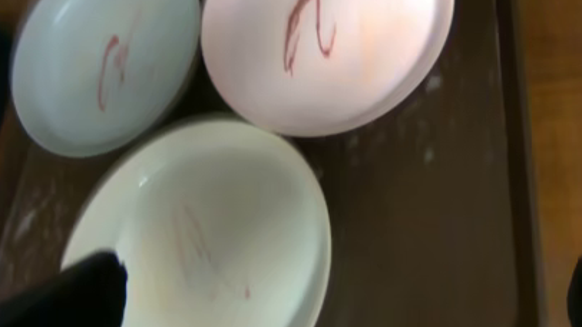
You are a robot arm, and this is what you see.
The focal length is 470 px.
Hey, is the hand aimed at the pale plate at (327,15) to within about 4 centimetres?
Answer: yes
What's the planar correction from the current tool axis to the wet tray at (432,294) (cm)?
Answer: To center the wet tray at (432,294) on the tool axis, the gripper moves 4.9 centimetres to the right and 13.6 centimetres down.
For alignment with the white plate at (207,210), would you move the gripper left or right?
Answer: The answer is left.
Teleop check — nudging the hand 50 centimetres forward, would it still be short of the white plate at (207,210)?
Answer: no
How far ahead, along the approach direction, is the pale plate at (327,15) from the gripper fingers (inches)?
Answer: About 10.7 inches along the axis.
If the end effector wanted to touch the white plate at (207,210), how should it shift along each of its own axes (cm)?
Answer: You'd move 9.6 centimetres to the left, 12.8 centimetres down and 19.1 centimetres forward.
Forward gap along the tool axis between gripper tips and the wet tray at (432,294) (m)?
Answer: Approximately 0.124 metres.
